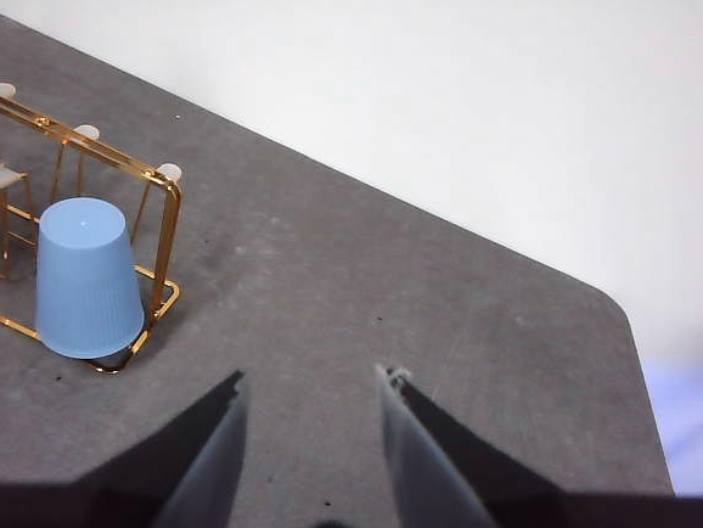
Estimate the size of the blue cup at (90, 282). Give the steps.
Real span ≈ 12.6 cm
Edge pixels: (90, 198), (90, 358)
Span in pixels = 358 - 198 = 160 px
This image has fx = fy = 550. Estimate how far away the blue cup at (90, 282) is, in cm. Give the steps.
Depth = focal length · real span / span in pixels = 550 · 12.6 / 160 = 43.3 cm
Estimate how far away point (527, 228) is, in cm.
84.8
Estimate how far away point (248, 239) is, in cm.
66.6
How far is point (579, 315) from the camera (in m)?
0.810
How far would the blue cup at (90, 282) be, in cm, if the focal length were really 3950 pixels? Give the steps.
Depth = focal length · real span / span in pixels = 3950 · 12.6 / 160 = 311.1 cm
